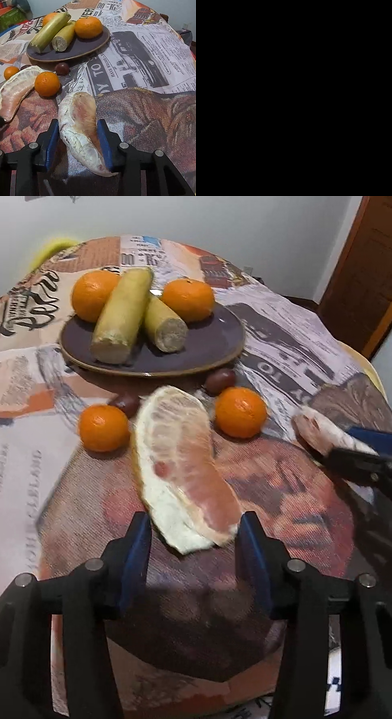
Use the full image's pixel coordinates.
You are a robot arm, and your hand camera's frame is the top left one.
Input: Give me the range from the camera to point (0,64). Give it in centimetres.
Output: About 22 cm.
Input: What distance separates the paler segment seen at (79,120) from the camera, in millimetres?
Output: It's roughly 112 mm from the lens.
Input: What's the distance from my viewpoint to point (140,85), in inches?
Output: Roughly 7 in.
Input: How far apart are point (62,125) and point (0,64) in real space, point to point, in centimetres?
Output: 26 cm
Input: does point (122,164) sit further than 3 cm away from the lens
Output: Yes
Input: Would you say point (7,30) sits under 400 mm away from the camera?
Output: No
